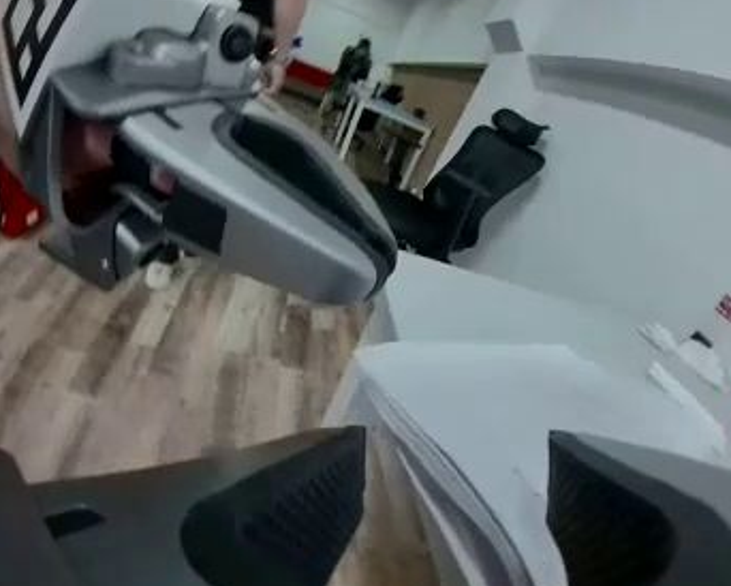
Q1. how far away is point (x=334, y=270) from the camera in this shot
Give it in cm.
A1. 11.6 centimeters

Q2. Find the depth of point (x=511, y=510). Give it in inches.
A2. 5.9 inches

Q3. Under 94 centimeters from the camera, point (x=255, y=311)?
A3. nope

